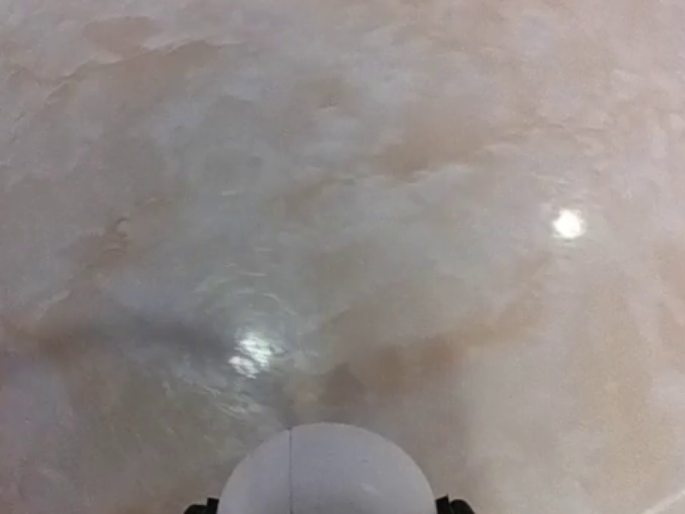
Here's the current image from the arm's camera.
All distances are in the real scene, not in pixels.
distance the spot at pixel (69, 69) and the spot at pixel (538, 458)
Use a full sentence.
A straight line from the spot at pixel (69, 69) to the spot at pixel (538, 458) would be 7.1 in long.
Does the spot at pixel (661, 306) sit beyond the 3 in mark from the camera? Answer yes or no.
Yes
Distance between the spot at pixel (661, 306) and the spot at pixel (279, 282) please
Use a full sentence.
In the real scene, the spot at pixel (661, 306) and the spot at pixel (279, 282) are separated by 4.3 in, point to point.
Report the point-to-point distance between the spot at pixel (289, 20) and the spot at pixel (542, 440). Use a full sentence.
Taking depth into account, the spot at pixel (289, 20) and the spot at pixel (542, 440) are 5.6 in apart.
